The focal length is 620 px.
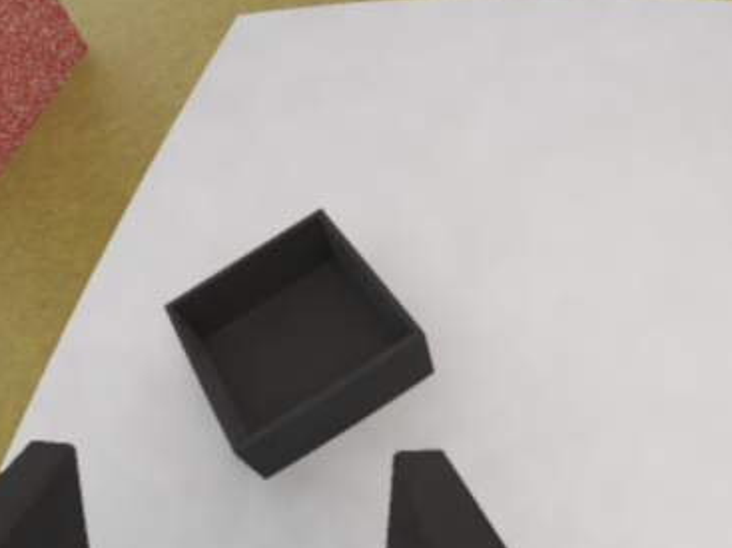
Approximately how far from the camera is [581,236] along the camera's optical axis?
31.7 centimetres

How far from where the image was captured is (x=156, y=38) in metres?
1.97

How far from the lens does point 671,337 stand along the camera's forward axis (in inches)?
10.76

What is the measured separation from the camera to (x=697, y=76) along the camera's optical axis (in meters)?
0.36

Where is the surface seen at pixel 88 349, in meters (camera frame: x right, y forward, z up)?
(-0.164, 0.343, -0.047)

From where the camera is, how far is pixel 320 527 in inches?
10.21

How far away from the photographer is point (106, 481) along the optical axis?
290 millimetres

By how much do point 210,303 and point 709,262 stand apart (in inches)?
10.20

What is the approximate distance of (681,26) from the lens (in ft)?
1.29

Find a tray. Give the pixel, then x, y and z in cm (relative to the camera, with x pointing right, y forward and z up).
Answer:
(298, 343), at (-3.4, 31.3, -3.5)

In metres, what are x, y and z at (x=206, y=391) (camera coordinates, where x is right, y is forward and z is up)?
(-0.070, 0.266, -0.053)

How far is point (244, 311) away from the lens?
0.33 meters

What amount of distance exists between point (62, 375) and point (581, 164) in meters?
0.33
